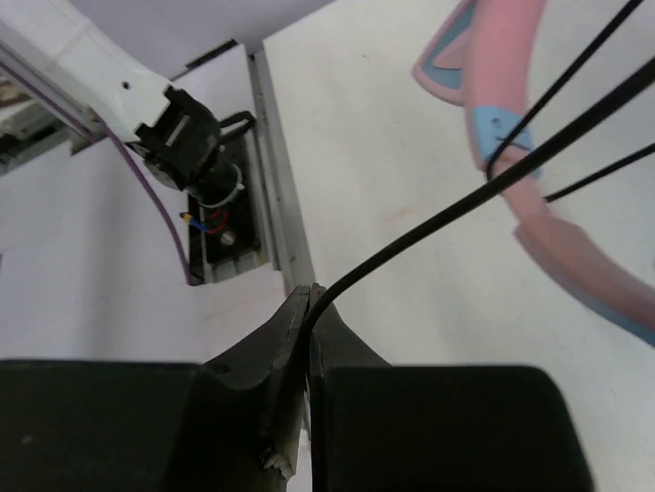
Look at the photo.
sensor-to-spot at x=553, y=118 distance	38.8 cm
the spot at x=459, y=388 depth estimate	3.2 cm
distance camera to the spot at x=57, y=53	32.2 cm
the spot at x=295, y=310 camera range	11.7 cm
